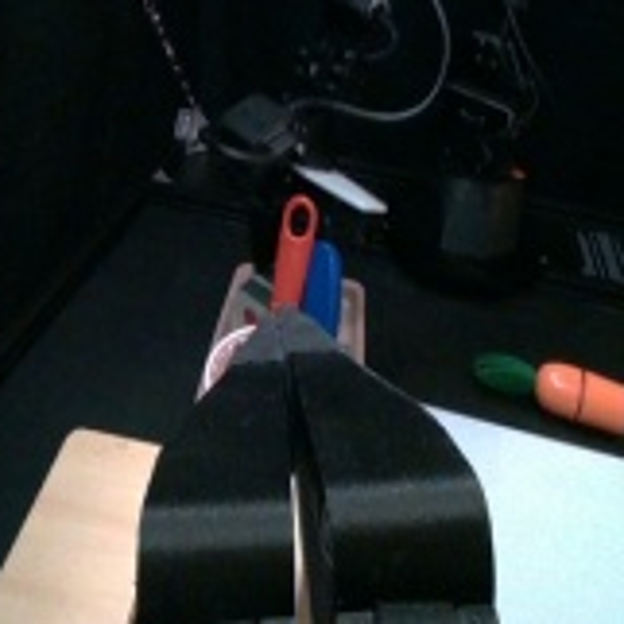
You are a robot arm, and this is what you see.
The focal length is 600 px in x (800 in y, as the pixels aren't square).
How much greater is the camera distance to the spot at <443, 199> than to the spot at <106, 598>?
(a) 45.9 cm (b) 24.4 cm
a
closer to camera: the spot at <517, 567> or the spot at <67, 83>?
(a) the spot at <517, 567> (b) the spot at <67, 83>
a
What's the as-the-crow-flies distance from the spot at <614, 532> to the spot at <443, 199>?
(a) 54.1 cm (b) 35.9 cm
b
What distance separates the spot at <122, 300> from the camera?
(a) 340.7 cm (b) 66.6 cm (c) 197.7 cm (d) 114.8 cm
b
Looking at this photo, is the spot at <17, 265> or the spot at <614, 532> farther from where the picture was taken?
(a) the spot at <614, 532> (b) the spot at <17, 265>
b
